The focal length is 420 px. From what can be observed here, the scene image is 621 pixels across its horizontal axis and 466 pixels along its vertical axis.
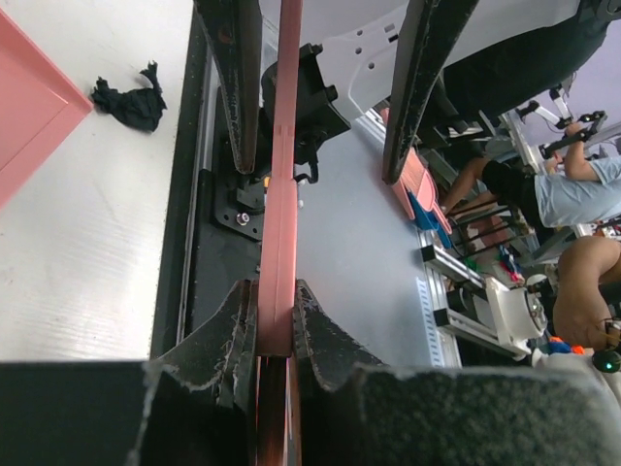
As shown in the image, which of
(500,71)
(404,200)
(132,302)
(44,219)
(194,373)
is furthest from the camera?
(500,71)

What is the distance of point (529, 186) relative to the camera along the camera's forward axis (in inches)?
107.09

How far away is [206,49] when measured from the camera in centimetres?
52.1

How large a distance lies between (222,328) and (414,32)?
110mm

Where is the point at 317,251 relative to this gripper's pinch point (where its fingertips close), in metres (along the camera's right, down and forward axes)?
(0.020, 0.004, 0.399)

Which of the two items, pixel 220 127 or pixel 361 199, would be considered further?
pixel 361 199

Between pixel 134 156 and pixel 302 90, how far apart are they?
162 mm

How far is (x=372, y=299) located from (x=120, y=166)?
39.0 centimetres

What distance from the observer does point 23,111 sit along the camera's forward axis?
0.993ft

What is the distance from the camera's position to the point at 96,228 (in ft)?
1.041

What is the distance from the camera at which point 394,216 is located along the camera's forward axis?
780 millimetres

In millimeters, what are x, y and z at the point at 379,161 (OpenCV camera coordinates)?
(136, -137, 827)

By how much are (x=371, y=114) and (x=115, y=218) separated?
647 mm

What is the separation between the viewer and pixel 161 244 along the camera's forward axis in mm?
361

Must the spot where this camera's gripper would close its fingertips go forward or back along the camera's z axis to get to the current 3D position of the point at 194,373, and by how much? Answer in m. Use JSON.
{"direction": "back", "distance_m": 0.079}

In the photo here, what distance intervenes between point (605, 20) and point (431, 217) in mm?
542

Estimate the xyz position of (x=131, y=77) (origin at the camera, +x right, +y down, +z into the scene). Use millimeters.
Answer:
(-173, -151, 403)

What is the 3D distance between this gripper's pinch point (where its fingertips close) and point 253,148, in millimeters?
60

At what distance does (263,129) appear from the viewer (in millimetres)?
407

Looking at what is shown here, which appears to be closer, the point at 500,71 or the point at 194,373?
the point at 194,373

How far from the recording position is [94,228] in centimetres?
31.6

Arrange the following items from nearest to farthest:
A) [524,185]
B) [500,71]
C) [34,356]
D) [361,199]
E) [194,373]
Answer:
1. [194,373]
2. [34,356]
3. [361,199]
4. [500,71]
5. [524,185]

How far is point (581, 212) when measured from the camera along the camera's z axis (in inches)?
101.38

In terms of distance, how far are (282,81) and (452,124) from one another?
1.744 meters

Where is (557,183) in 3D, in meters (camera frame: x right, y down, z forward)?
(1.483, -0.292, 2.615)

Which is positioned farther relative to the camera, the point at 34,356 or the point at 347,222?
the point at 347,222

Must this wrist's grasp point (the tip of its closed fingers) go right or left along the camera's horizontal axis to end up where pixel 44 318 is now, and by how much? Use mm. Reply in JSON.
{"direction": "left", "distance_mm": 165}
